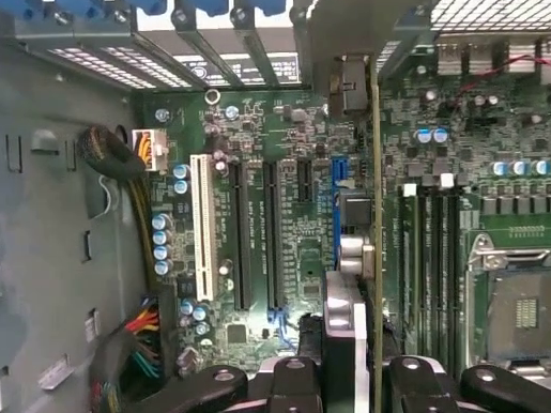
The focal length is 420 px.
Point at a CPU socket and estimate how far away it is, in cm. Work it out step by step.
Position in the image: (526, 311)
Opposite edges: (527, 248), (527, 363)
Size in pixels = 363 - 248 = 115 px
Physical size ≈ 7.3 cm
Distance = focal length · physical size / size in pixels = 420 · 7.3 / 115 = 26.7 cm
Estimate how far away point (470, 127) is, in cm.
25.4
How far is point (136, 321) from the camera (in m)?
0.221
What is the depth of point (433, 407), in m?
0.084
